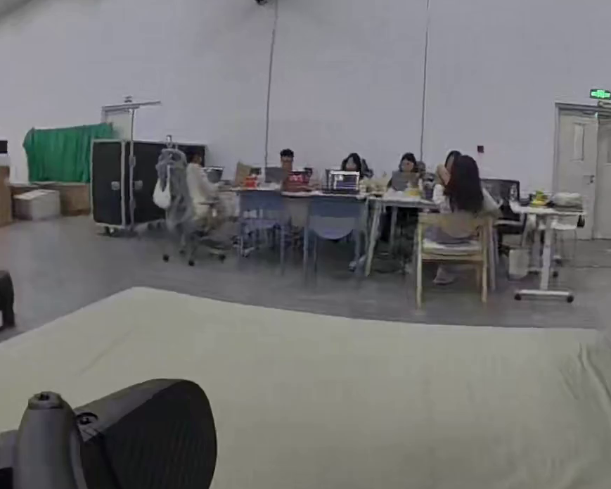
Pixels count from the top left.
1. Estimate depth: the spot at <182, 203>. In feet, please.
~13.5 feet
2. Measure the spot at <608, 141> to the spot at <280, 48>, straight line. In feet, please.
~18.5 feet
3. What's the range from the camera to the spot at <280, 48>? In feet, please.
~20.5 feet
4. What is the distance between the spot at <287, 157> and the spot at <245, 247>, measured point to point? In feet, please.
~4.8 feet
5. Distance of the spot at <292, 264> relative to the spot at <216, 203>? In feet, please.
~3.4 feet
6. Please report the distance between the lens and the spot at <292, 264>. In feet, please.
~14.2 feet
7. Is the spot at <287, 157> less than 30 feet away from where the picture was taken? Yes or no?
yes
